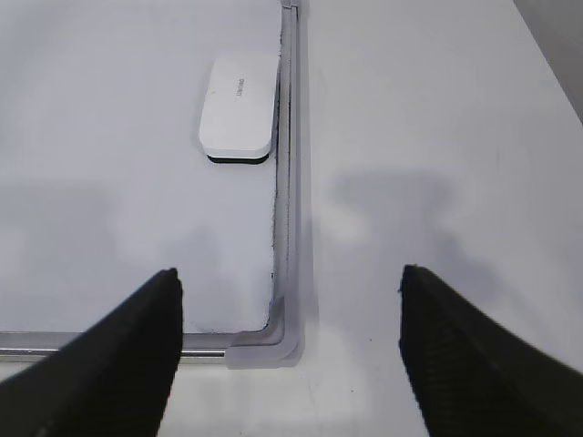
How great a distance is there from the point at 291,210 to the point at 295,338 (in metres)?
0.106

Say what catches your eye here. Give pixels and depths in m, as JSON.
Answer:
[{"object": "white tabletop", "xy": [437, 137], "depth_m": 0.414}]

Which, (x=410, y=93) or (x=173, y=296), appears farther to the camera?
(x=410, y=93)

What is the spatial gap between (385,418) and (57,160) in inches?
12.95

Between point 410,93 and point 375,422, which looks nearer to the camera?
point 375,422

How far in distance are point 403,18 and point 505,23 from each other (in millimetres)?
117

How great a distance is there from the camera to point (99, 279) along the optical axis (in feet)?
1.053

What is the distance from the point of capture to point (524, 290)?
0.325m

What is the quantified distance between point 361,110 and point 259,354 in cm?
25.5

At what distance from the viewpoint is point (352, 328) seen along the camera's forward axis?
30.7cm

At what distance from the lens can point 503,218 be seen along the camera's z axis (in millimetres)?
362

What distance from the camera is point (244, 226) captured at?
349 millimetres

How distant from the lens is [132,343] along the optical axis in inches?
3.45

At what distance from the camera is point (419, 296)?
105 millimetres

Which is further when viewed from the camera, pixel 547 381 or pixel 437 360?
pixel 437 360

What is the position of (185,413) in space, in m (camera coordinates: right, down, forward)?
(-0.066, 0.129, 0.274)

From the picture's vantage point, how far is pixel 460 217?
36.2 cm

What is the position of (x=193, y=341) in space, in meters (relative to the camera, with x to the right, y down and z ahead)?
(-0.065, 0.091, 0.290)
